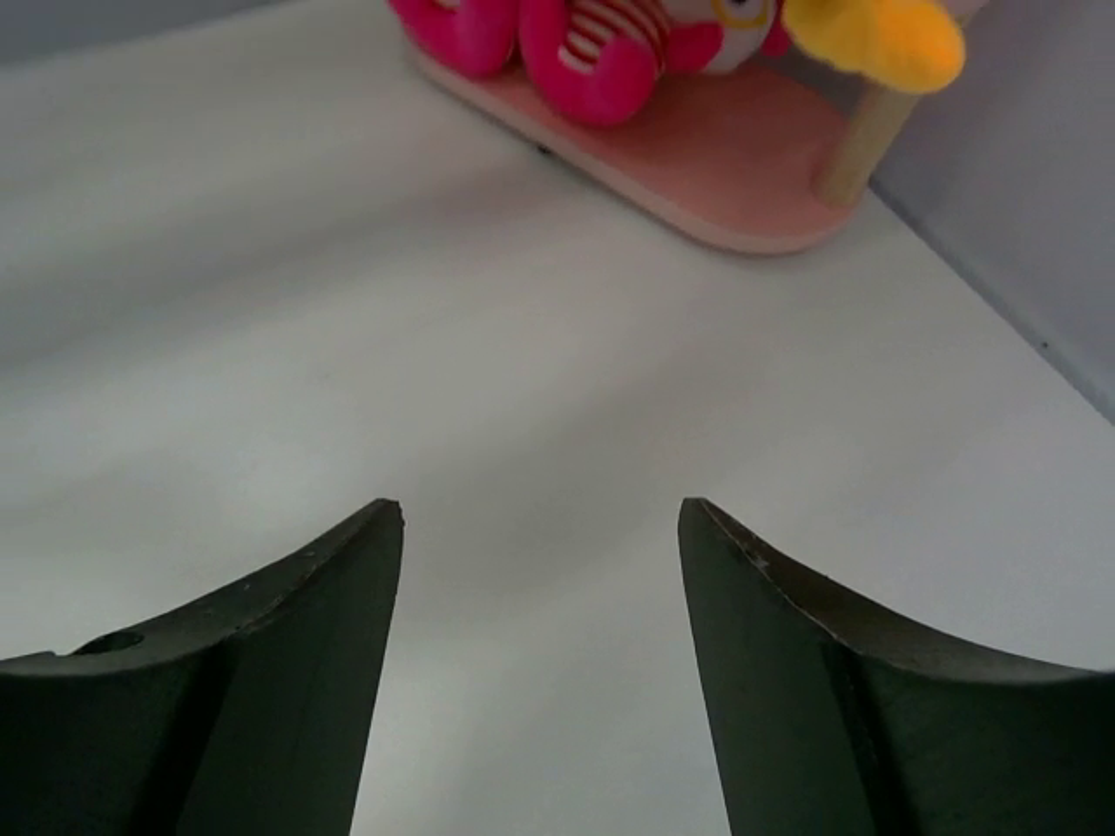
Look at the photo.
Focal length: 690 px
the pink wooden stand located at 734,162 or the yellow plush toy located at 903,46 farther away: The pink wooden stand
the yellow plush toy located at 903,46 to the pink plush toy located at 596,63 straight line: 8.9 in
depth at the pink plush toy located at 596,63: 17.3 in
